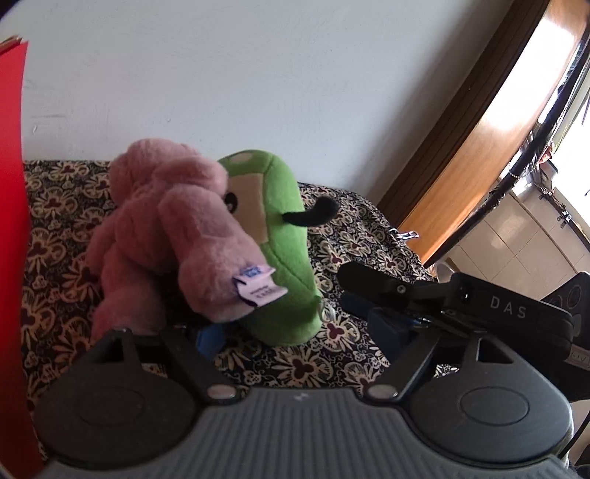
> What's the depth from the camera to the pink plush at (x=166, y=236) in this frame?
Approximately 122 mm
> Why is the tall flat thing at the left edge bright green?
It isn't green; the tall flat thing at the left edge is red.
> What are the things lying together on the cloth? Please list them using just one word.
Plushies
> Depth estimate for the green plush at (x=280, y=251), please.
Approximately 147 mm
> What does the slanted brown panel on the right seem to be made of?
It seems to be made of wood.
